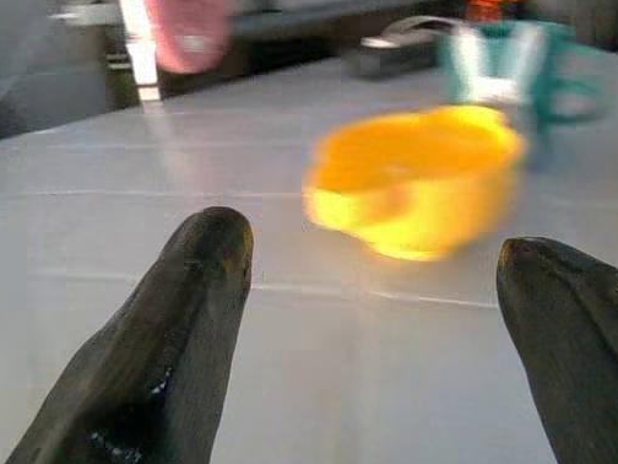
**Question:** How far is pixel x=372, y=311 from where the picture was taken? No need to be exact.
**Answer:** Maybe 0.25 metres.

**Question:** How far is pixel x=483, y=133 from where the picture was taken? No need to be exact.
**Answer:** Maybe 0.30 metres.

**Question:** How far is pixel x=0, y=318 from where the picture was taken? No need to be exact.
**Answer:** Maybe 0.29 metres.

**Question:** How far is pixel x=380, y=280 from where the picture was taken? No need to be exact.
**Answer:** Maybe 0.27 metres.

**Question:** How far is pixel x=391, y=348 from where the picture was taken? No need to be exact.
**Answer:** Maybe 0.23 metres.

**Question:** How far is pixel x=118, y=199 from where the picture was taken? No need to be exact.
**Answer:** Maybe 0.42 metres.

